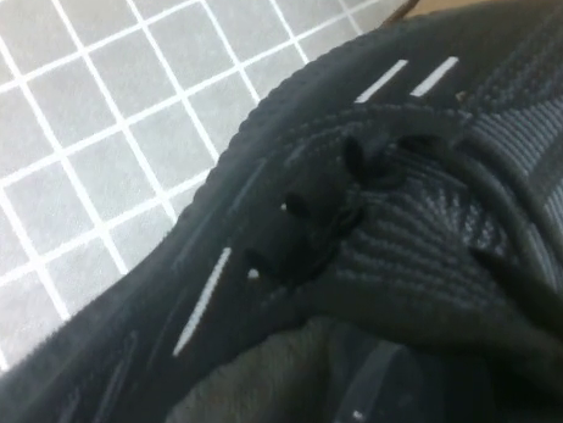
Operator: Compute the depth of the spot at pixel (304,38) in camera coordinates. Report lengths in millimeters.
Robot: 458
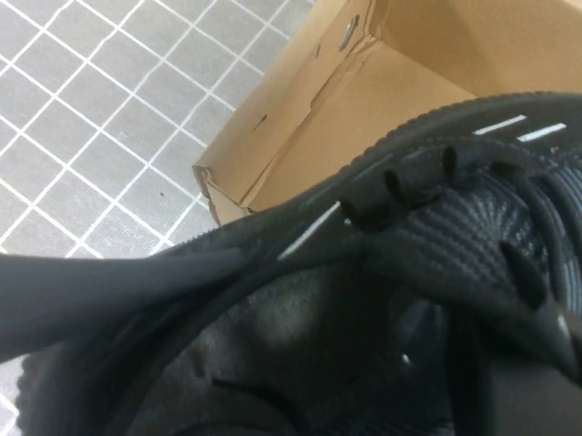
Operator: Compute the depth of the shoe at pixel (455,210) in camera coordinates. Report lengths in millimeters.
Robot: 114
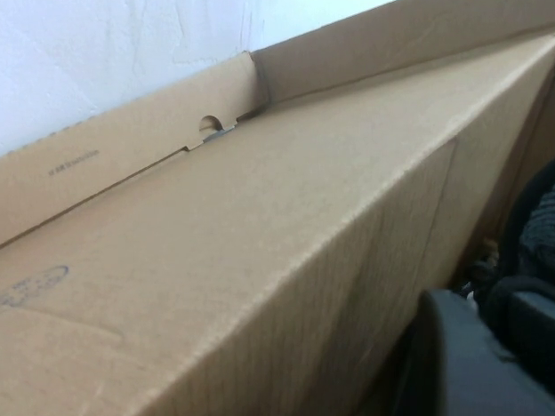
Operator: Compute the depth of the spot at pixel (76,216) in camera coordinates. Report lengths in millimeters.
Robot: 267
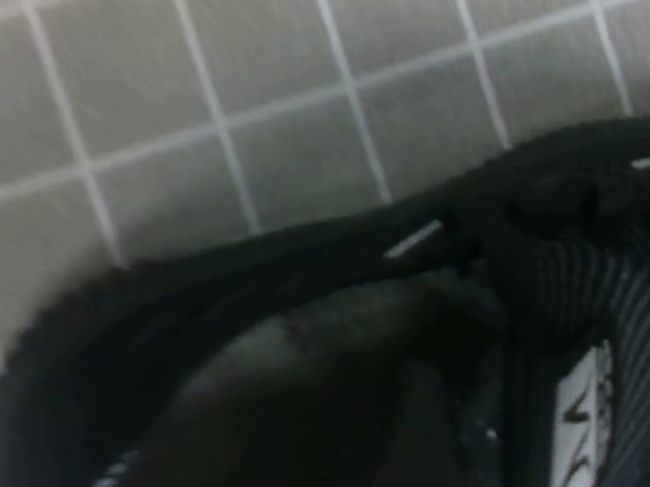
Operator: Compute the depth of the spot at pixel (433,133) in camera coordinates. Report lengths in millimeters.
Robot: 229
